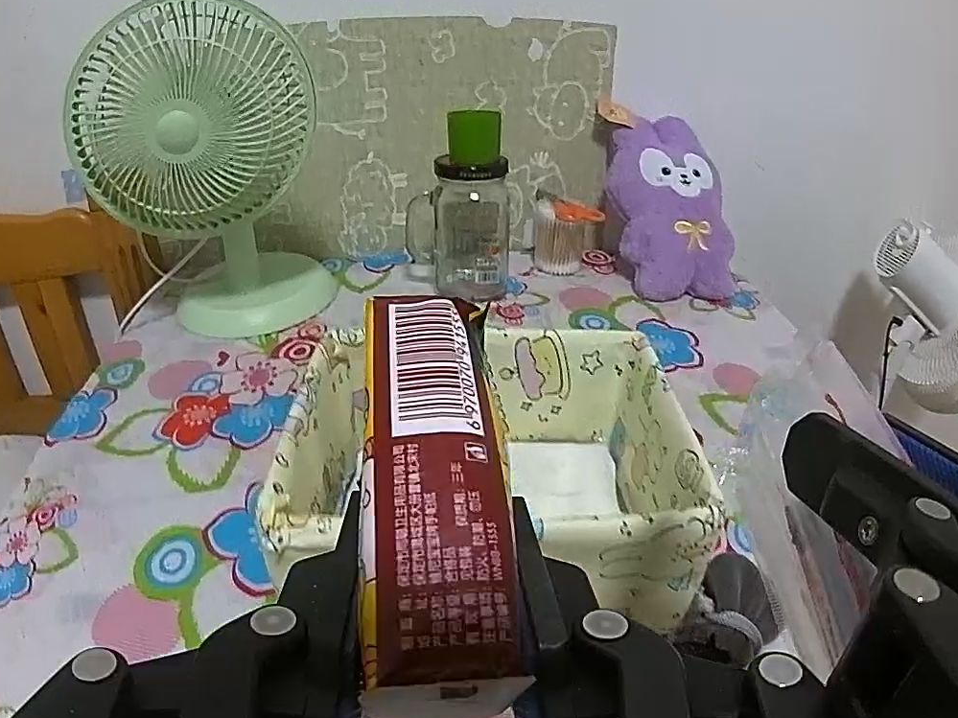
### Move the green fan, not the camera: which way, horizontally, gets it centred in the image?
right

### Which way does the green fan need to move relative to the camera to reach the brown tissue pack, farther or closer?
closer

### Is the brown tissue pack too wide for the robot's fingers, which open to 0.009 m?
Yes

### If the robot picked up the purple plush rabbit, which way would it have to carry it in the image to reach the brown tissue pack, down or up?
down

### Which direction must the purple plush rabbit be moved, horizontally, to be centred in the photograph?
left

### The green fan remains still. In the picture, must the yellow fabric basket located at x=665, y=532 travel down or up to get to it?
up

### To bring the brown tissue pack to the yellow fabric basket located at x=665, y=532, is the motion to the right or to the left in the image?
right

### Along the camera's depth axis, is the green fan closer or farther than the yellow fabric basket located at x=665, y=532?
farther

